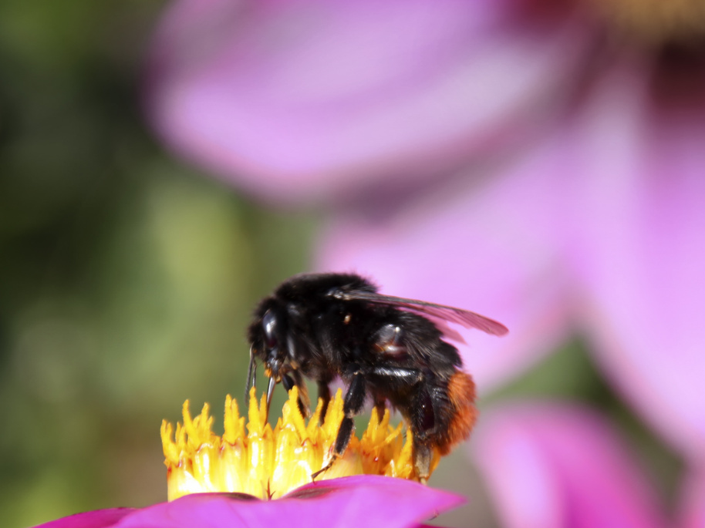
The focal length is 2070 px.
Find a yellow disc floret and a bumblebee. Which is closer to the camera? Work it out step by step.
Yellow disc floret: pixel (275, 449), depth ≈ 13.2 cm
Bumblebee: pixel (369, 355), depth ≈ 16.0 cm
Compare the depths: 13.2 < 16.0
Answer: yellow disc floret
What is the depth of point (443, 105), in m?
0.199
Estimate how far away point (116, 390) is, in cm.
24.2
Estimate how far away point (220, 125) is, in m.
0.195
